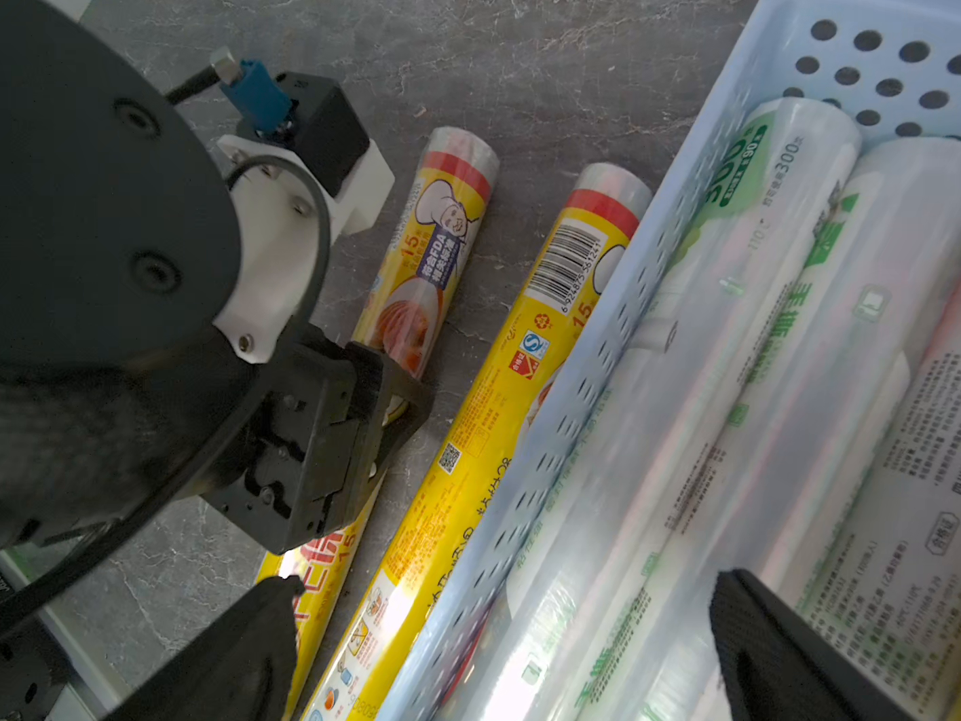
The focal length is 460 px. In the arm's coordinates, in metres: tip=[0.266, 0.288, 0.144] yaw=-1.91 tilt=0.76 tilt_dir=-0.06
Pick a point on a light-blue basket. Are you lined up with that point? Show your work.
Light-blue basket: pixel (933, 56)
Spot straight below the gripper: (561, 552)
Gap right in the image ~ 0.138 m
Gap up in the image ~ 0.159 m
Image right, in the arm's axes = (cos(yaw), sin(yaw)) = (cos(-1.91), sin(-1.91)) = (-0.333, -0.943)
Image up, in the arm's axes = (-sin(yaw), cos(yaw)) = (0.943, -0.333)
Move = gap right * image right + gap up * image up = 0.138 * (-0.333, -0.943) + 0.159 * (0.943, -0.333) = (0.104, -0.183) m
Target = tip + move = (0.266, 0.288) + (0.104, -0.183) = (0.370, 0.105) m
Length of the move = sqrt(0.104**2 + (-0.183)**2) = 0.210 m
Lined up (within 0.02 m)? 0.210 >= 0.02, so no
